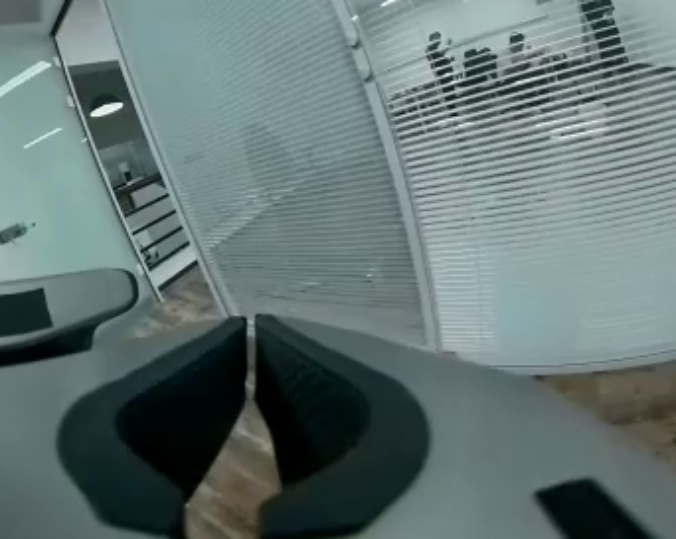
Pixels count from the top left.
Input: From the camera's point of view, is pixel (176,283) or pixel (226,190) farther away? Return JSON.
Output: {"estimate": "pixel (176,283)"}
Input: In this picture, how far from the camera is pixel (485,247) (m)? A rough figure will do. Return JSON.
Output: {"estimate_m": 0.95}
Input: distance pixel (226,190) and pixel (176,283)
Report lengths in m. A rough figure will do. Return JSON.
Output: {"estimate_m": 1.77}
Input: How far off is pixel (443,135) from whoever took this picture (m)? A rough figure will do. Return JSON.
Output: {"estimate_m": 0.81}
